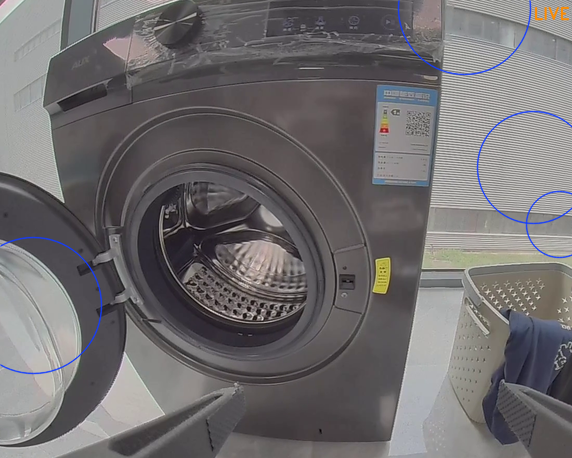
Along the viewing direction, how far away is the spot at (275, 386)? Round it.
46 cm
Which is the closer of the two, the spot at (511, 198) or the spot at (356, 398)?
the spot at (356, 398)
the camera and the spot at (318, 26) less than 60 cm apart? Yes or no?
yes
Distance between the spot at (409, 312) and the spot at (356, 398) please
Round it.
22 cm
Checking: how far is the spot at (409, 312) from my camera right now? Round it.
34 cm
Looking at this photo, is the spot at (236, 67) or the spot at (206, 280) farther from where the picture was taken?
the spot at (206, 280)
